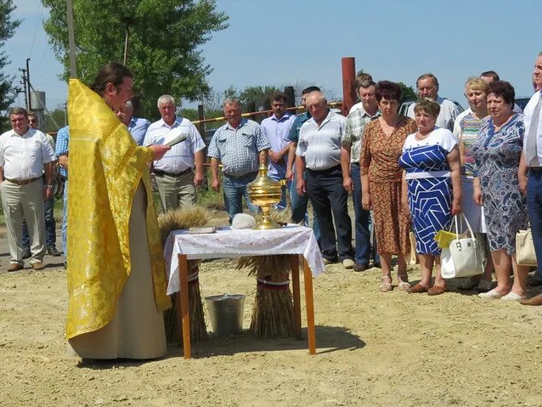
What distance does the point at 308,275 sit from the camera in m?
7.20

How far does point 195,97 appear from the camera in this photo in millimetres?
35128

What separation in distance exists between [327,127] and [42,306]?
3.51m

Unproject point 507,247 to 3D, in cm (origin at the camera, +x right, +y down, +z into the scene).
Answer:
(201, 37, 909)

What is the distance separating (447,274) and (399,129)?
150 cm

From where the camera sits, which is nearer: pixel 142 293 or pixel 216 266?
pixel 142 293

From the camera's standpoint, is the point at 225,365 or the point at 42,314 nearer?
the point at 225,365

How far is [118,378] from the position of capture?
6.84 m

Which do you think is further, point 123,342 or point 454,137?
point 454,137

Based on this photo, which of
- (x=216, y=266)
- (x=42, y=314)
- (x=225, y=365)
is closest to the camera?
(x=225, y=365)

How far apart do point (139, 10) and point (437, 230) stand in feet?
84.7

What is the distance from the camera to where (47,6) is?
37.6m

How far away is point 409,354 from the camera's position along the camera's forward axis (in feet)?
23.6

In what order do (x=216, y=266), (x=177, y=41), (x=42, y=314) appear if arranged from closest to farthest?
(x=42, y=314) → (x=216, y=266) → (x=177, y=41)

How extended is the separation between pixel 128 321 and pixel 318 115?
4497 mm

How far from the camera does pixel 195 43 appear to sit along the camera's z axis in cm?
3476

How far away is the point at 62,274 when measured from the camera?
11849 millimetres

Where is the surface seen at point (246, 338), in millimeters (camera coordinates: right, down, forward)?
(-185, 1023, 7997)

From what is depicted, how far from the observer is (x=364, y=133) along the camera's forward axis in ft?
33.1

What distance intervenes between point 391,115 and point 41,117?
931 inches

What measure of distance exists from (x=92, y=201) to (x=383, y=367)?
2223 millimetres

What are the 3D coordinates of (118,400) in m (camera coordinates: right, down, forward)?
(-0.91, 1.18, 6.28)

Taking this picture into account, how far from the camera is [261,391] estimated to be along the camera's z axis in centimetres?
635
